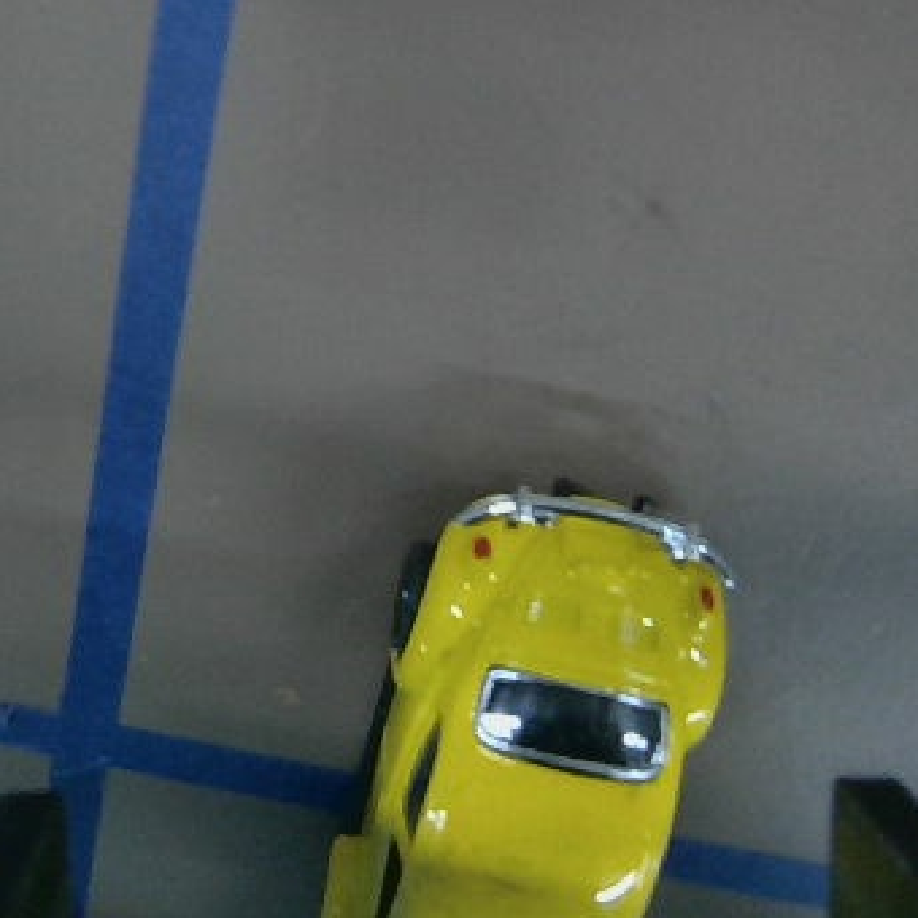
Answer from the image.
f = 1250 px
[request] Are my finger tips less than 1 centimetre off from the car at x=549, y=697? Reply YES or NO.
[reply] NO
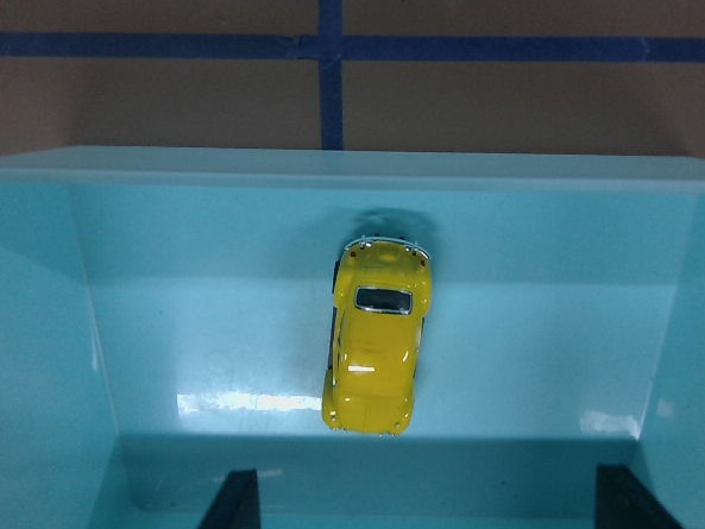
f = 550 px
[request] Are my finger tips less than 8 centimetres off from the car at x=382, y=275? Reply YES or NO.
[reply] NO
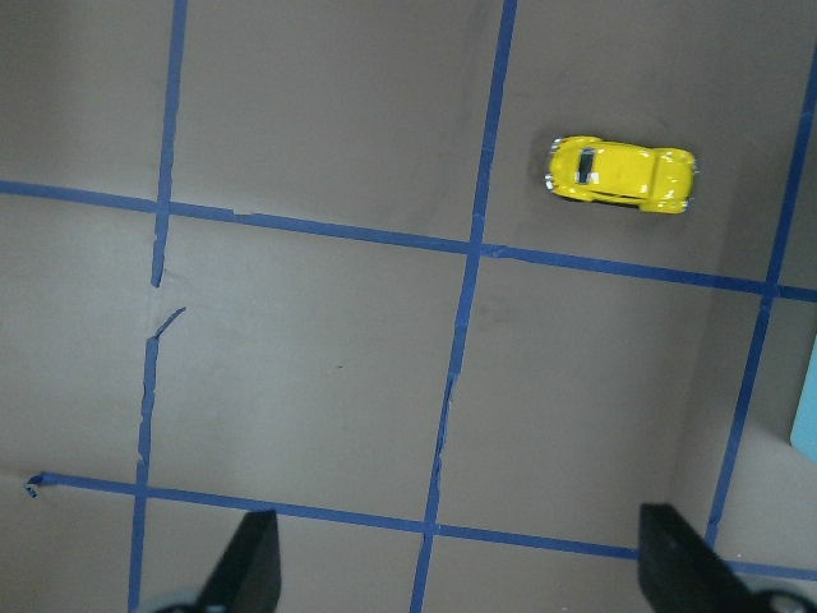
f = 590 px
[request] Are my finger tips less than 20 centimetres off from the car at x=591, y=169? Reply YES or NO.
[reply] NO
